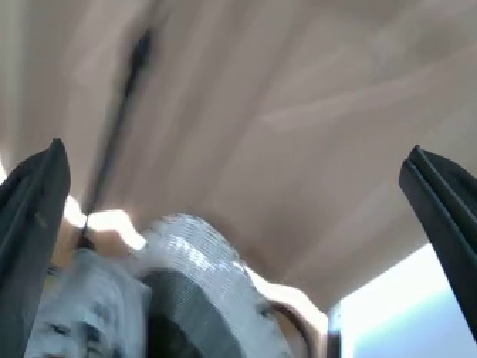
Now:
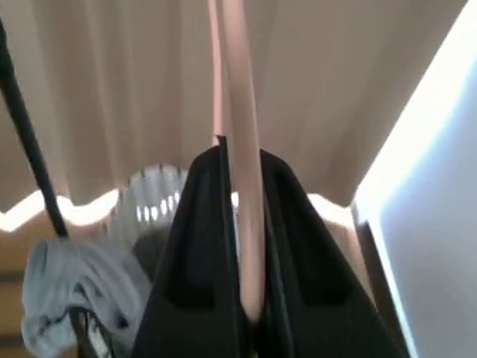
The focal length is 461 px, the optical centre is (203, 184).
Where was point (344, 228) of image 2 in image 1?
[316, 331]
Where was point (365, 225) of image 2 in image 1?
[336, 336]
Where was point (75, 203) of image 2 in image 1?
[82, 207]
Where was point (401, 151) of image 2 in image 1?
[396, 290]
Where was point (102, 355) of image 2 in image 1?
out of view
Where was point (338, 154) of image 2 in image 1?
[337, 266]
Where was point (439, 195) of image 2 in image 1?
[418, 346]
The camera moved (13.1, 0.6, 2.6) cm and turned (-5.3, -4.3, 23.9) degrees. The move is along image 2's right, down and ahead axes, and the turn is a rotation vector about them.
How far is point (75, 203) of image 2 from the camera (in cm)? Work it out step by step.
In image 1: (82, 207)
Lens distortion: small
Corrected for the turn = (82, 207) rotated by (5.3, 4.3, -23.9) degrees = (128, 205)
Shift in x = 128 − 75 = 53 px
Pixels from centre = 128 − 203 = -75 px
Depth = (focal length × move right − pixels from centre × move ahead) / shift = (461 × 13.1 − (-75) × 2.6) / 53 = (6039.1 − (-195)) / 53 = 6234.1 / 53 = 117.6 cm
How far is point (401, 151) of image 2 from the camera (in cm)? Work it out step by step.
In image 1: (396, 290)
Lens distortion: small
Corrected for the turn = (396, 290) rotated by (5.3, 4.3, -23.9) degrees = (454, 154)
Shift in x = 454 − 401 = 53 px
Pixels from centre = 454 − 203 = 251 px
Depth = (focal length × move right − pixels from centre × move ahead) / shift = (461 × 13.1 − 251 × 2.6) / 53 = (6039.1 − 652.6) / 53 = 5386.5 / 53 = 101.6 cm
